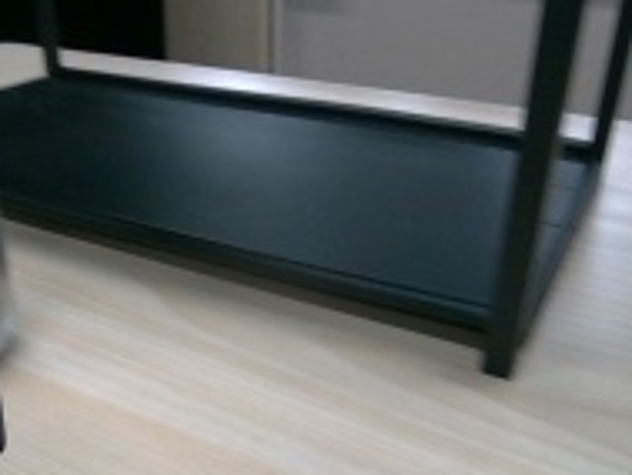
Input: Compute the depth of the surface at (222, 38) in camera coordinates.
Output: 1648mm
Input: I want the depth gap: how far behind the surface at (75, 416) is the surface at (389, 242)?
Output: 110mm
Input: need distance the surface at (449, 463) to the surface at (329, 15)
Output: 1424mm
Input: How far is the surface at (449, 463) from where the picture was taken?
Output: 227mm
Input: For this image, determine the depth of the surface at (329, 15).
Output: 1547mm
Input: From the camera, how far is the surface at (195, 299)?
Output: 313mm
